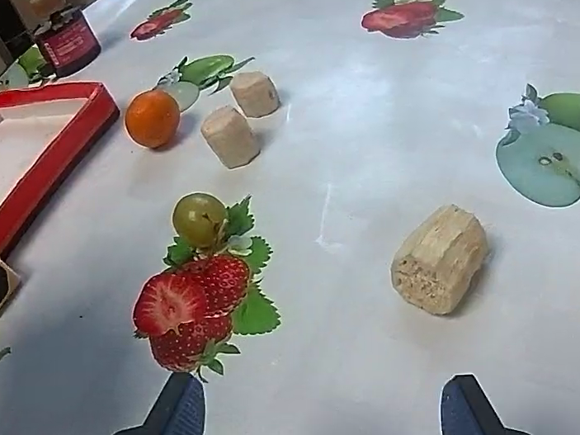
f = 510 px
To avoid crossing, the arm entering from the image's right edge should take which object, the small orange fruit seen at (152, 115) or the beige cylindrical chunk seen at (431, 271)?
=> the beige cylindrical chunk
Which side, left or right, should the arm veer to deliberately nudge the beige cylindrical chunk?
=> right
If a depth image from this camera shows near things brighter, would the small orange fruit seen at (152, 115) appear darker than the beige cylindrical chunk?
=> yes
